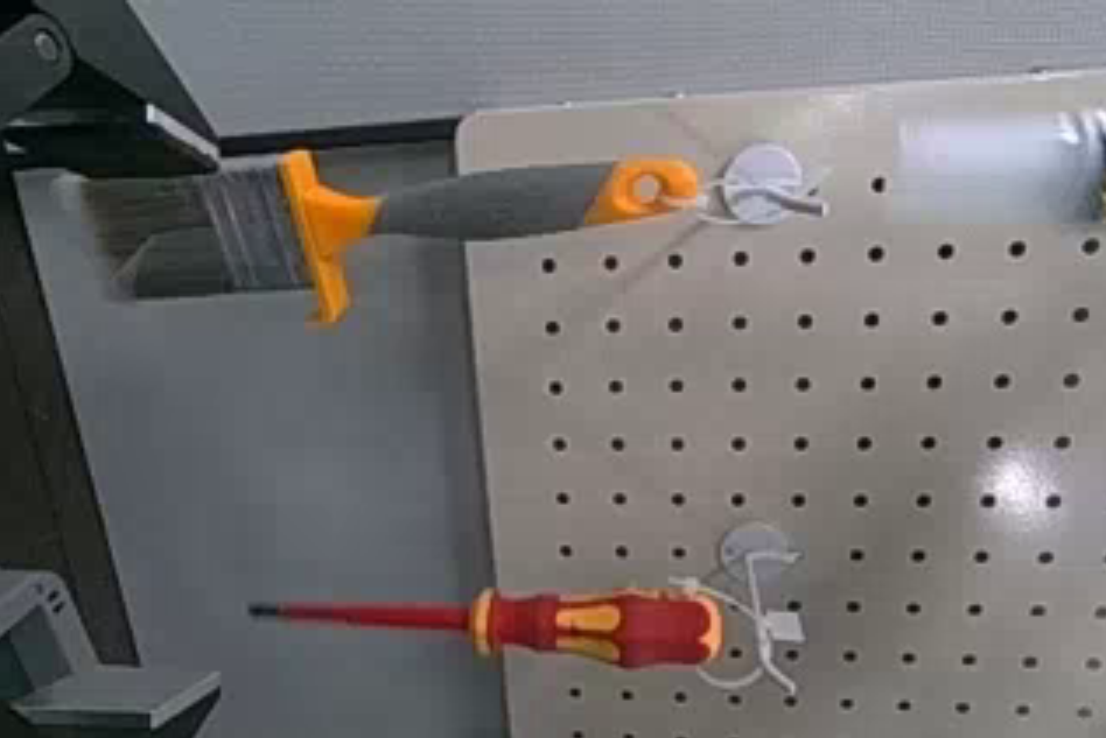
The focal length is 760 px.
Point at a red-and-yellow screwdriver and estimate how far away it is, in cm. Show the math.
Location: (635, 627)
Edge pixels: (484, 592), (484, 652)
Size in pixels = 652 - 592 = 60 px
Physical size ~ 2.5 cm
Distance from the camera = focal length * physical size / size in pixels = 760 * 2.5 / 60 = 31.7 cm
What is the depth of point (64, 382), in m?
0.441
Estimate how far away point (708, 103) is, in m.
0.322
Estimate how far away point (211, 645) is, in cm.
48.7
